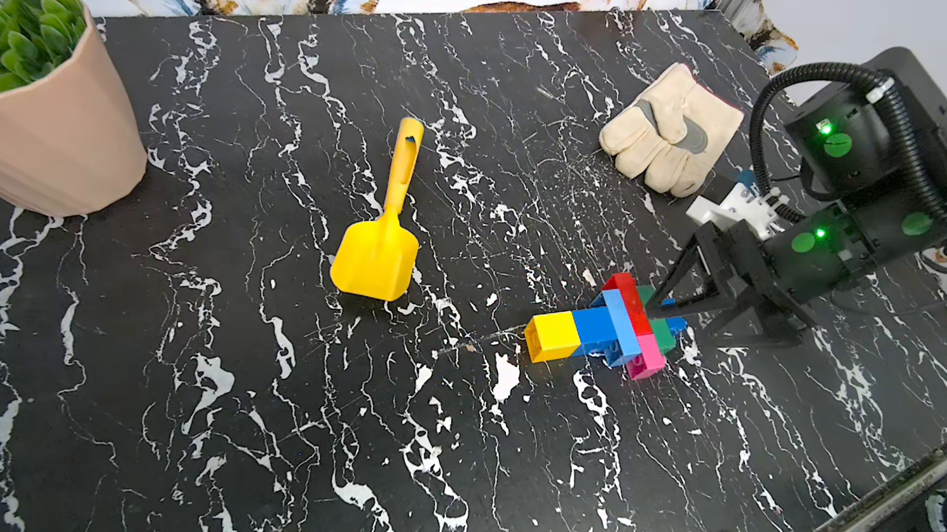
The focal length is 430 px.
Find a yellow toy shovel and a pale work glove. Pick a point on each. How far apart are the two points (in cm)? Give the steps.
Yellow toy shovel: at (375, 259), depth: about 37.3 cm
Pale work glove: at (667, 138), depth: about 55.6 cm
Difference across the image: about 37.2 cm
Depth difference = 55.6 - 37.3 = 18.3 cm
Straight-line distance = sqrt(difference across the image^2 + depth difference^2) = sqrt(37.2^2 + 18.3^2) = 41.5 cm
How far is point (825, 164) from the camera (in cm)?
27.1
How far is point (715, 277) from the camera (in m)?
0.323
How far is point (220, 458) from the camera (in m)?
0.308
